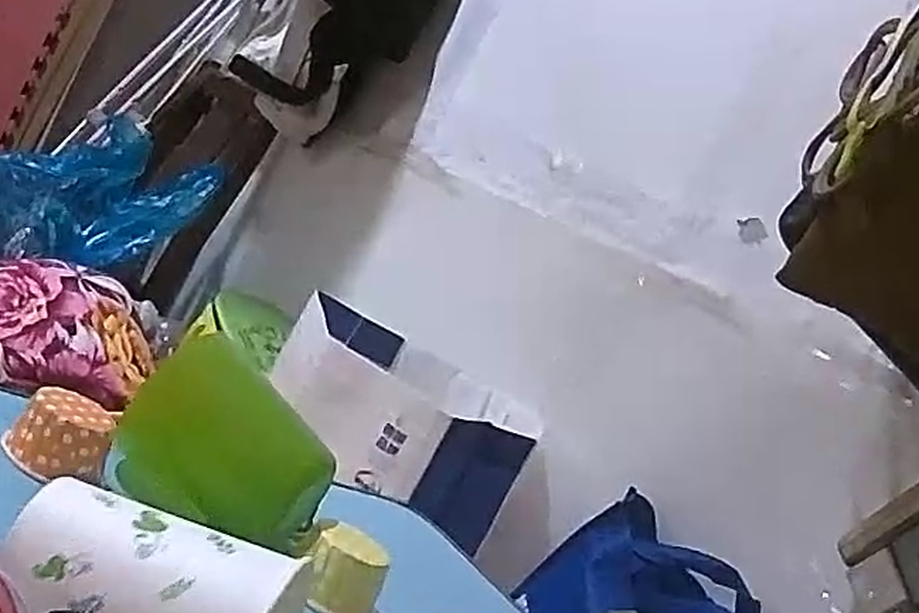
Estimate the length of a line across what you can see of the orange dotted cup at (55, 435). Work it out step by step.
Real size ~ 4.1 cm
Edges: (16, 420), (107, 456)
Apparent size = sqrt((107 - 16)**2 + (456 - 420)**2) = 98 px
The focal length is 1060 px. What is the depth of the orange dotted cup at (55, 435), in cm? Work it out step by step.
Depth = focal length * real size / apparent size = 1060 * 4.1 / 98 = 44.3 cm
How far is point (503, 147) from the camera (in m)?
1.29
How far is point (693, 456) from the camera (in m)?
0.96
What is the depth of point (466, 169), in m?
1.34
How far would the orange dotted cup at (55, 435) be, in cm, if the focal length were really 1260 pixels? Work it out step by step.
Depth = focal length * real size / apparent size = 1260 * 4.1 / 98 = 52.7 cm
